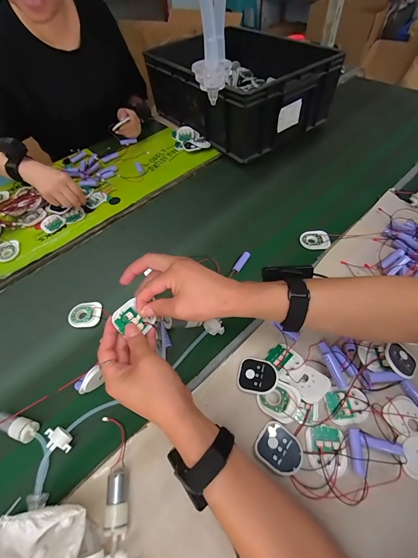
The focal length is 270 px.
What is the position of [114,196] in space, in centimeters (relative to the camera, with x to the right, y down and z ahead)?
(-24.0, -20.9, 69.7)

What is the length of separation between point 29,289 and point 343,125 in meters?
0.94

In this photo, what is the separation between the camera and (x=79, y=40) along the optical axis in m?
0.78

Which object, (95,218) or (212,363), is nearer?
(212,363)

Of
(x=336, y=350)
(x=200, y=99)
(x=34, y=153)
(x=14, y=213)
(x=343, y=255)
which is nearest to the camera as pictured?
(x=336, y=350)

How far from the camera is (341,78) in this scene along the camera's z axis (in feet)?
3.42

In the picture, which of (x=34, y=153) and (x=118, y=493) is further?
(x=34, y=153)

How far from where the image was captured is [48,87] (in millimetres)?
785

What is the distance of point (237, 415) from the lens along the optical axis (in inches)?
15.15

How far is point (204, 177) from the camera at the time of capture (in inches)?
29.44

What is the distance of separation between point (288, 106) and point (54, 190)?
608 mm

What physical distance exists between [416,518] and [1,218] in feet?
2.91

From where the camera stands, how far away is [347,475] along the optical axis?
13.64 inches

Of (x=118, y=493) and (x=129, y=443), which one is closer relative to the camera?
(x=118, y=493)

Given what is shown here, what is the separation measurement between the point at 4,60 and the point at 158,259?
0.80m

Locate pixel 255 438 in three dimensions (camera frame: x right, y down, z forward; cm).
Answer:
(6.2, 21.4, 36.7)

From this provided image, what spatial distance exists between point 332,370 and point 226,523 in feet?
0.77

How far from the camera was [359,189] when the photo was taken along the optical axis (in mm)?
917

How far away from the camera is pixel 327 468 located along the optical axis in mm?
348

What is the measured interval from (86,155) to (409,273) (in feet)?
2.88

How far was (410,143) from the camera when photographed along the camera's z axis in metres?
0.82

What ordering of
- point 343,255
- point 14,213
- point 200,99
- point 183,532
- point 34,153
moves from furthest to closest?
point 34,153, point 200,99, point 14,213, point 343,255, point 183,532

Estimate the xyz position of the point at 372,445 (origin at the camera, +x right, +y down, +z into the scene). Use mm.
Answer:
(209, 213, 351)
